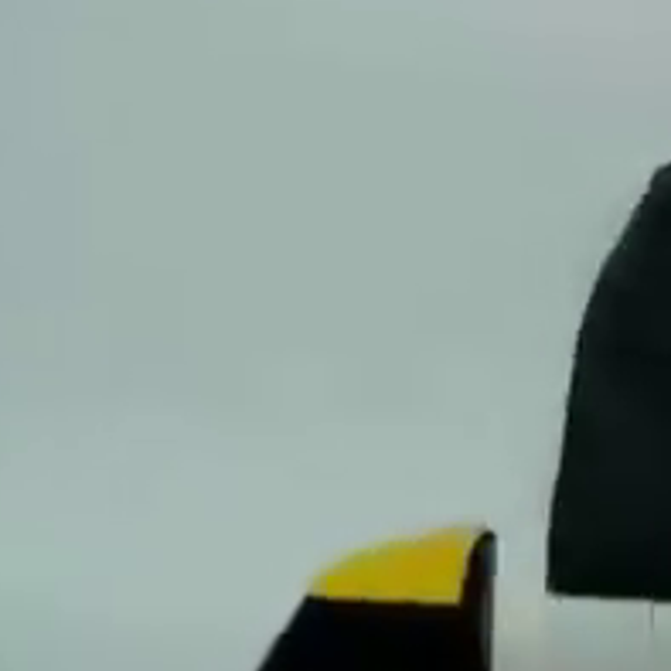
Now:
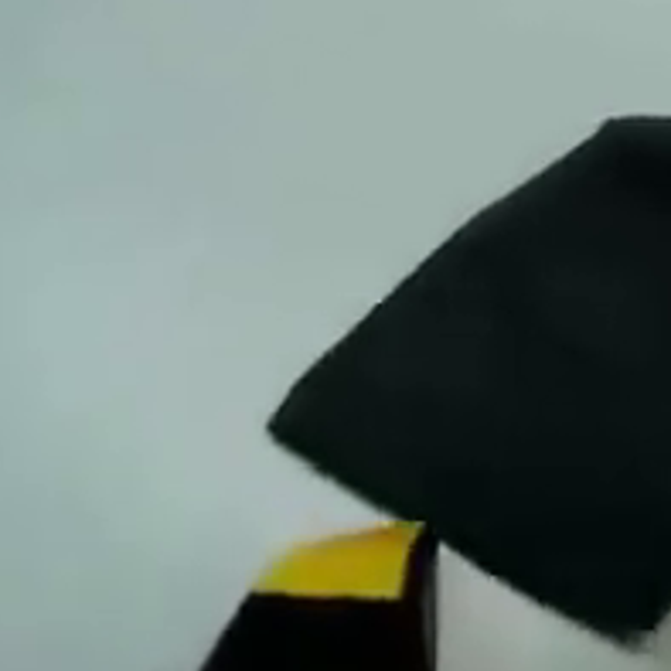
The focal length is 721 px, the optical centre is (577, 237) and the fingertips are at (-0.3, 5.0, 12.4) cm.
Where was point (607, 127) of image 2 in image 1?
[653, 186]
